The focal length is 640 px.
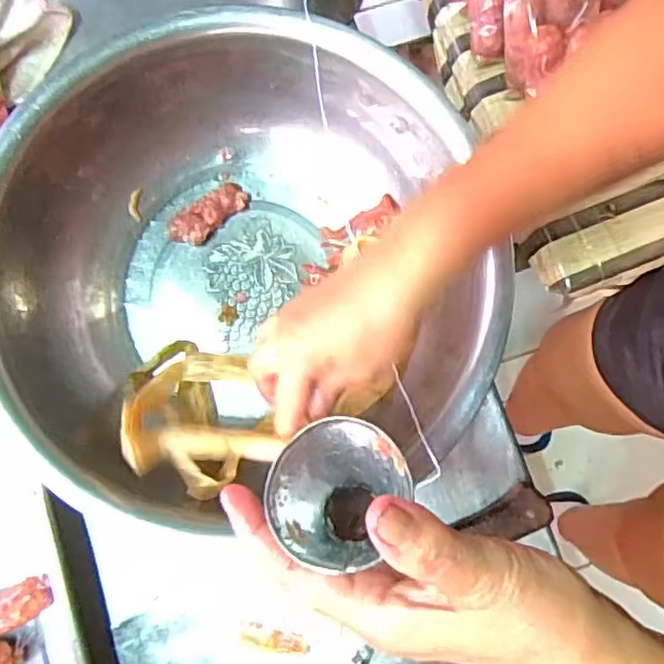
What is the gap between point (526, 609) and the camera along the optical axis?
23.1 cm

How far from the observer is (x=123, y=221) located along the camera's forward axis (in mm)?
548

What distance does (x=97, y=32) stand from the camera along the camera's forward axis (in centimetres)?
59.6

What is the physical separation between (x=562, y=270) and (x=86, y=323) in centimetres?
39.2

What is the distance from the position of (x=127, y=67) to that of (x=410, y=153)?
227mm

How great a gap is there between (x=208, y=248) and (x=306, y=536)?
36.7 centimetres

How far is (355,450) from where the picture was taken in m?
0.259

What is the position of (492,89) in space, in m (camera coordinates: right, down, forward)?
(0.137, -0.207, 0.542)

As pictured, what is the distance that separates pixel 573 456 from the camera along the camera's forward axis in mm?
1190

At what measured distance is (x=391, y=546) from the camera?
0.216m

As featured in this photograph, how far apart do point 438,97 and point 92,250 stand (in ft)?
1.015

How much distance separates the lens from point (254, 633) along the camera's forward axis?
1.688ft

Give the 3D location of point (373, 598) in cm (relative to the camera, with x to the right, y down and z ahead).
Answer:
(1.6, 10.3, 25.0)

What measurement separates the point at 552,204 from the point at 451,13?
0.899 ft

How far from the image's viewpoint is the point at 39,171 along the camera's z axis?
0.487m

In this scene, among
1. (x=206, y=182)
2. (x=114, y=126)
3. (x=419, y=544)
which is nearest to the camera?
(x=419, y=544)

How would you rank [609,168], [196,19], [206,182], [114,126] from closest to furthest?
[609,168] < [196,19] < [114,126] < [206,182]

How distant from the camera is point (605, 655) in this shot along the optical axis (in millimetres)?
234

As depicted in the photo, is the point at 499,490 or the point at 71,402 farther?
the point at 499,490

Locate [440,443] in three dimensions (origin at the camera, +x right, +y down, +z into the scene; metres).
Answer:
(0.072, 0.074, 0.431)

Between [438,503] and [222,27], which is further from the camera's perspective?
[438,503]

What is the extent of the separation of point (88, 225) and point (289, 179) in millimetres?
180

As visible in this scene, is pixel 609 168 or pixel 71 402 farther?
pixel 71 402
